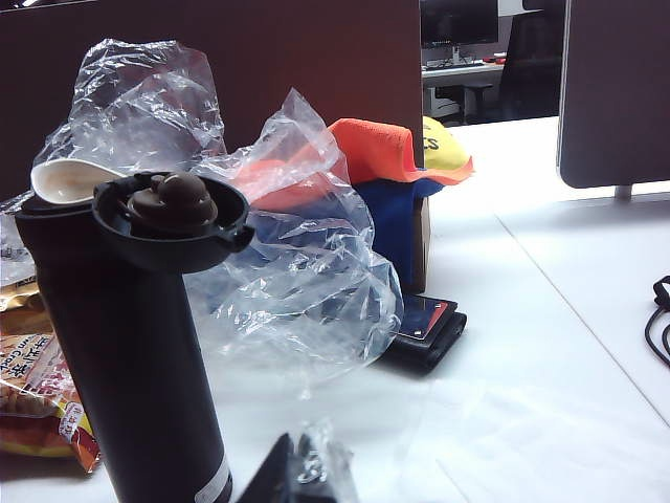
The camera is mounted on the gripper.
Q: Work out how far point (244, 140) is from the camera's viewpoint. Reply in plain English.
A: Point (244, 140) appears at a camera distance of 685mm.
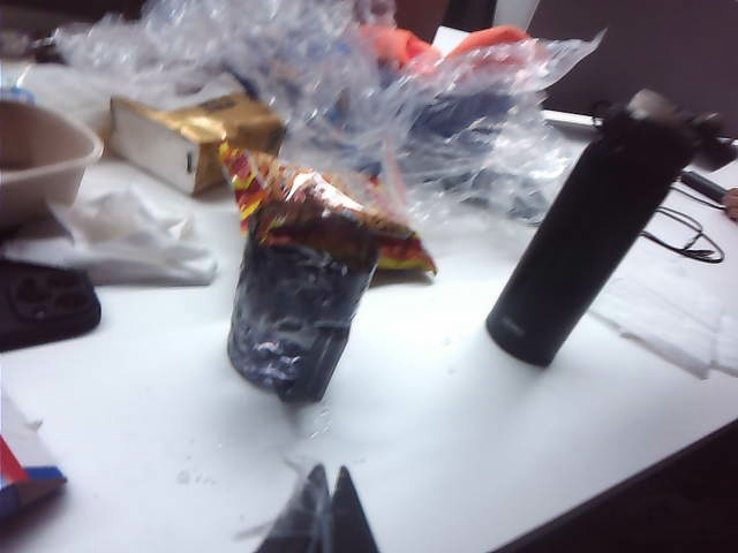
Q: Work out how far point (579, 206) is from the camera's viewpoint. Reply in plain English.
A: Point (579, 206) appears at a camera distance of 366mm.
